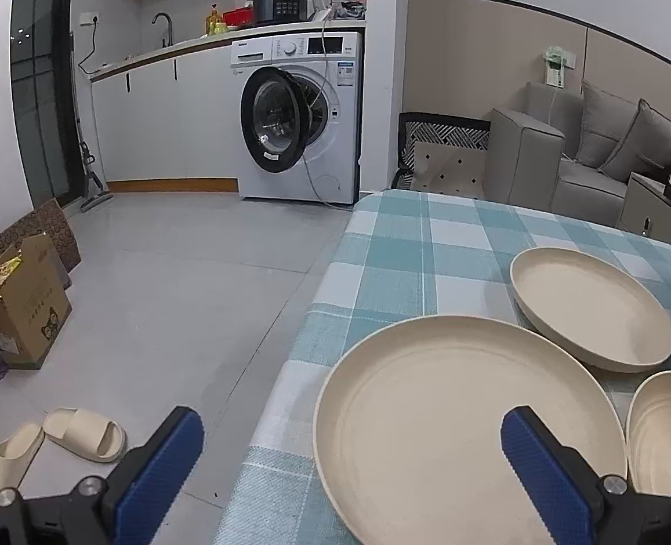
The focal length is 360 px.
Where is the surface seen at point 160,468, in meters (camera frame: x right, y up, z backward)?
(-0.047, -0.050, -0.074)

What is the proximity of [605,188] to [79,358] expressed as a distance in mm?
1980

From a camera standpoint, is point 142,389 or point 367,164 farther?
point 367,164

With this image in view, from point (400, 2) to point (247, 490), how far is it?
1818 millimetres

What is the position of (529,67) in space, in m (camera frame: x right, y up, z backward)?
(1.049, 1.179, -1.531)

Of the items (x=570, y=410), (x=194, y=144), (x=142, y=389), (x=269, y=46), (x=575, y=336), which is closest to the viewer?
(x=570, y=410)

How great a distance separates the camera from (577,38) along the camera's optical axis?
132.7 centimetres

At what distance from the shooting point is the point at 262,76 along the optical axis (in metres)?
1.340

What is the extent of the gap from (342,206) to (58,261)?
1314 mm

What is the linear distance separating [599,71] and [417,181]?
1.364m

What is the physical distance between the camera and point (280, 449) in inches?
7.50

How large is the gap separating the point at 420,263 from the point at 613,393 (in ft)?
0.776

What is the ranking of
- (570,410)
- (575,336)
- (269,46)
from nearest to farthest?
(570,410) → (575,336) → (269,46)

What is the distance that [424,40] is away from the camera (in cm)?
163.8

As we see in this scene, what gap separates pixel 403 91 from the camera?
1844mm

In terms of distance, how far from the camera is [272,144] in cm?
153.2

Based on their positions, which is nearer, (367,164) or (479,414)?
(479,414)

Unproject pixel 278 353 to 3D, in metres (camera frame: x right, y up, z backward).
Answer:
(-0.148, -0.209, -0.896)

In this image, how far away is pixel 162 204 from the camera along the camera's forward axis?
6.052 ft

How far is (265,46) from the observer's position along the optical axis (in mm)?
1357

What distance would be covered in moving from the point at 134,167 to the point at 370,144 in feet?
5.078

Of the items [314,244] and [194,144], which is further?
[194,144]

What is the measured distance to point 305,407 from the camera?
218 millimetres
